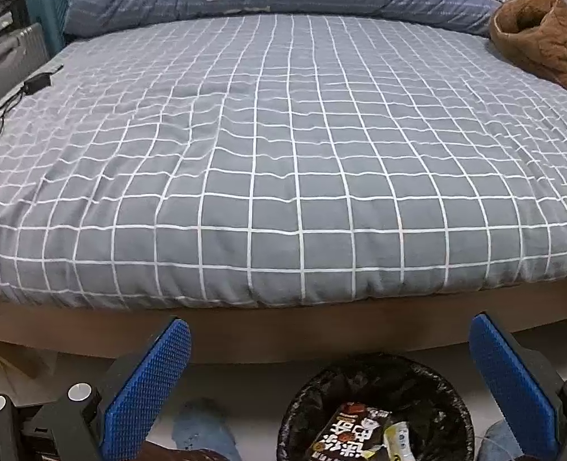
Estimate how far from the lens the bed @ [303, 169] is. Report lengths in millimetres. Reply in plain English.
Somewhere near 371 mm.
Depth of the black bag @ [375, 446] from the viewer, in millimetres? Reply in plain English.
I'd say 461 mm.
When you look at this picture and think about how far things are from the camera, which would you say is nearer, the small yellow-and-white sachet @ [401, 455] or the point at [439, 317]? Reply in plain English.
That's the point at [439, 317].
Find which of the brown fleece garment @ [557, 51] and the dark brown snack packet @ [345, 442] lies farther from the camera. Reply in plain English.
My answer is the brown fleece garment.
Determine whether the point at [35, 234] is positioned at a distance of less than 210 mm from the camera. True or false?
False.
So how far away from us is the point at [427, 444] in this picture, in millimetres? Reply in plain English.
The point at [427, 444] sits about 461 mm away.
Give me the depth of the point at [179, 393]. Report lengths in millimetres. Reply in plain English.
Roughly 693 mm from the viewpoint.
Is the point at [535, 47] more in the foreground than the point at [277, 301]? True or false?
False.
